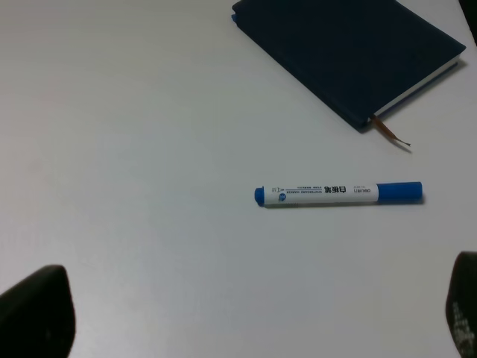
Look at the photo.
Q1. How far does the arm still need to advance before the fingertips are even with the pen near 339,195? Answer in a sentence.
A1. Moving straight along its axis, the tool tip reaches the level of the pen near 339,195 after 24.5 centimetres.

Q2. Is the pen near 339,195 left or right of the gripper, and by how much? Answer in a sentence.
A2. The horizontal offset in the image from the tool tip to the pen near 339,195 is 8.0 centimetres to the right.

